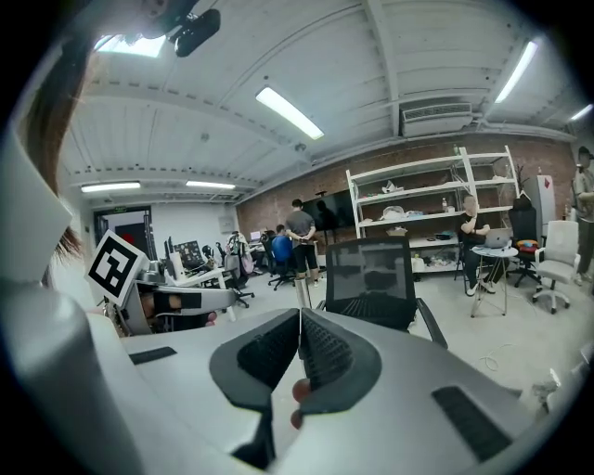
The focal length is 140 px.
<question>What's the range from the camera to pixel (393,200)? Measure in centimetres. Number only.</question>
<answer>250.5</answer>
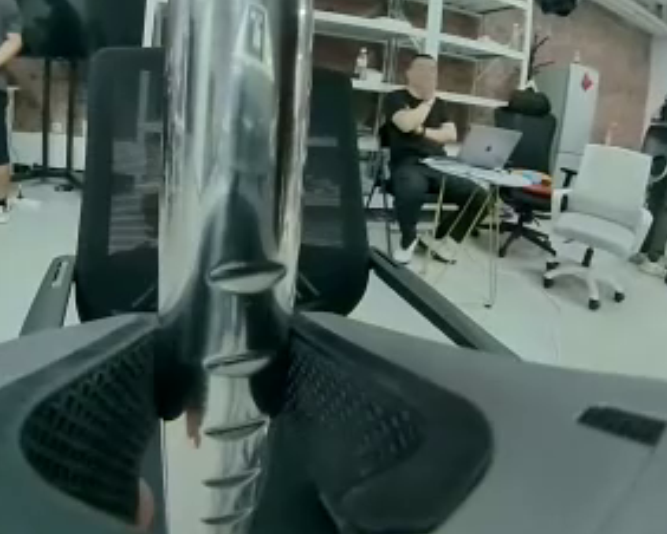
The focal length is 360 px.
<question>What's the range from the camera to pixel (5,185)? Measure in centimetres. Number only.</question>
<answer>147.7</answer>
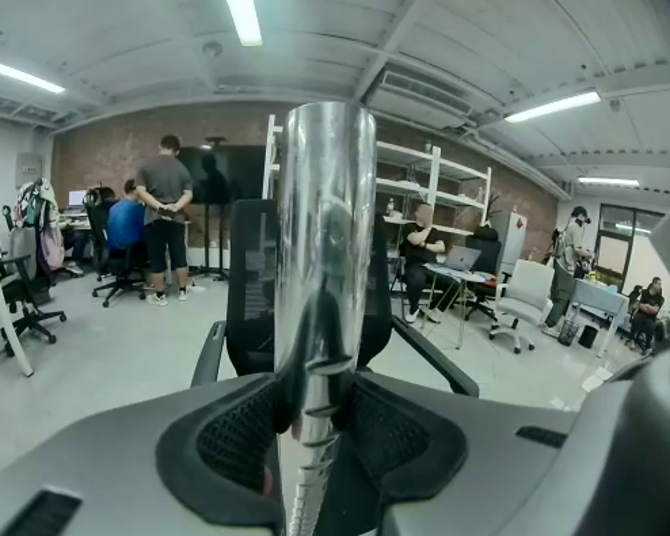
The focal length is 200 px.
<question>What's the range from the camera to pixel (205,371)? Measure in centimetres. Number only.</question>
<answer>31.2</answer>
